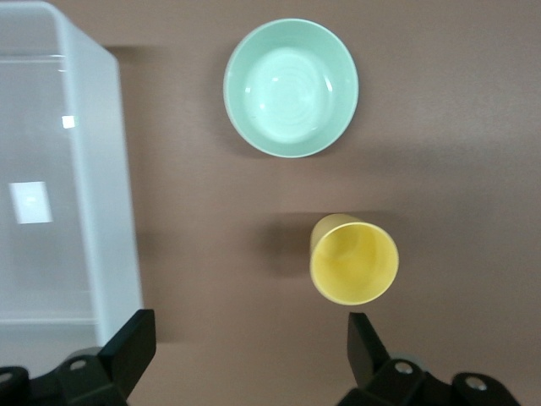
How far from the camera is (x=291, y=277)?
0.38 m

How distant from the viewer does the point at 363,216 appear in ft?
1.20

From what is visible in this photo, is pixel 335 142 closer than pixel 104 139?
No

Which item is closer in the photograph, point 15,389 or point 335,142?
point 15,389

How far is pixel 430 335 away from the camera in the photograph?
394 millimetres

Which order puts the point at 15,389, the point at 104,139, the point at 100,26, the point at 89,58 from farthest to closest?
the point at 100,26, the point at 104,139, the point at 89,58, the point at 15,389

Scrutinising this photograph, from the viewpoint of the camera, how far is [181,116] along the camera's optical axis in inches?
13.51

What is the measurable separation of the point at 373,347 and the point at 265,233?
0.26 m

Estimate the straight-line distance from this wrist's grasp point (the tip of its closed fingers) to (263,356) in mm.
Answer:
264

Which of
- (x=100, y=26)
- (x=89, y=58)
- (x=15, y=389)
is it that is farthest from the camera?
(x=100, y=26)

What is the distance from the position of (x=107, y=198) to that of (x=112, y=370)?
22.0 centimetres

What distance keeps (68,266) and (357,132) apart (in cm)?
35.7

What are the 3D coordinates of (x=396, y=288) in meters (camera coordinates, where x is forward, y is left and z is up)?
(0.382, -0.144, -0.096)

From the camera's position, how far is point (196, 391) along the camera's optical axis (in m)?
0.41

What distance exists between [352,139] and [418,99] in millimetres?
80

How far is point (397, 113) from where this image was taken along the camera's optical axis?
343 millimetres

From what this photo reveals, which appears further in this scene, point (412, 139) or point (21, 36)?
point (412, 139)

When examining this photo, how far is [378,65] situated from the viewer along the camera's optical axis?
0.33m

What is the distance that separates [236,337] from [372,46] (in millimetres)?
357

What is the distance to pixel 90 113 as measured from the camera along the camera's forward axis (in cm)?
26.9

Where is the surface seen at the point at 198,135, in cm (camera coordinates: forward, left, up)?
(34.7, 7.9, 7.5)

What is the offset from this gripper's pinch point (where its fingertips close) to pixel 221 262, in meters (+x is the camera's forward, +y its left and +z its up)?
(0.210, 0.049, -0.002)

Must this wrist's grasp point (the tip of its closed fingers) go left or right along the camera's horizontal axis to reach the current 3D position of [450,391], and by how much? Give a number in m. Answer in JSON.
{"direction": "right", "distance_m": 0.065}

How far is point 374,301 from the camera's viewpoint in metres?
0.39

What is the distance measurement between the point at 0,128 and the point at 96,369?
361 millimetres

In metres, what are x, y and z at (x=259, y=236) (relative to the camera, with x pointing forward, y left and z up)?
(0.369, 0.015, -0.033)

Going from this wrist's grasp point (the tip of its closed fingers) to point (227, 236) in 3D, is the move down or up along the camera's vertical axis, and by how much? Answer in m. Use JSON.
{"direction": "up", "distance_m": 0.029}
